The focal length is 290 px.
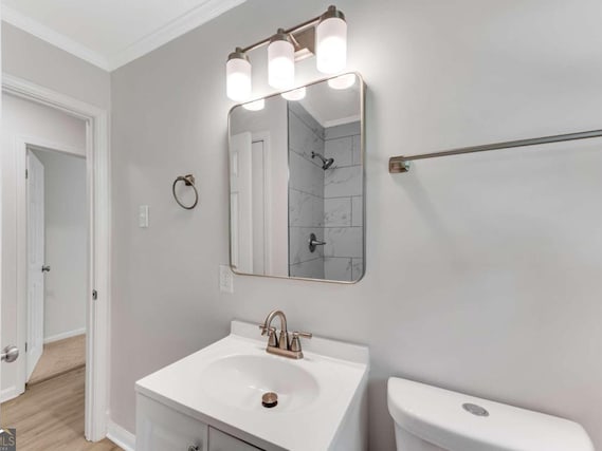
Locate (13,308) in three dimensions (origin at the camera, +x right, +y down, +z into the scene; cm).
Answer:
(-225, 65, 216)

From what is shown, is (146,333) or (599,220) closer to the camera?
(599,220)

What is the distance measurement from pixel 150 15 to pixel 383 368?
1.89 metres

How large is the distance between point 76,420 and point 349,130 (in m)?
2.51

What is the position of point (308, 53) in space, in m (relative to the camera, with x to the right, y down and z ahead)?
(0.03, -0.66, 1.11)

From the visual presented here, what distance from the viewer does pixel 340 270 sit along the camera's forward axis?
3.58ft

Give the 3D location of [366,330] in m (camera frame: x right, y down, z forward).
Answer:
(0.23, 0.37, 1.05)

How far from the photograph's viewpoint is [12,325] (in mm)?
2148

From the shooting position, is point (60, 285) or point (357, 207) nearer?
point (357, 207)

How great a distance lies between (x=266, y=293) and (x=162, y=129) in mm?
1060

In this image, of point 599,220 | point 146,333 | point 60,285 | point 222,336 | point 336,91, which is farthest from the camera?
point 60,285

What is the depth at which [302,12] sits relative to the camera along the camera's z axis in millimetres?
1155

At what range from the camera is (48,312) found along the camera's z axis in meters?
3.11

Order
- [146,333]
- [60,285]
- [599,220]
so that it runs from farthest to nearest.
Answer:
[60,285] > [146,333] > [599,220]

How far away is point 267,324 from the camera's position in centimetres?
108

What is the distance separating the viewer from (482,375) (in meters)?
0.89

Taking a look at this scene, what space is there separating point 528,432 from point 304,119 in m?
1.15

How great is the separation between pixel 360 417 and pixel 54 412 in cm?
228

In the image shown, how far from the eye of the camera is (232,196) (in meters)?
1.30

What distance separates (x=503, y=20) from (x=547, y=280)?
29.8 inches

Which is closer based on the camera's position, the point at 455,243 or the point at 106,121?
the point at 455,243

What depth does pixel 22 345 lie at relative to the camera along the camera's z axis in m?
2.23

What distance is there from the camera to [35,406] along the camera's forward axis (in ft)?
6.63
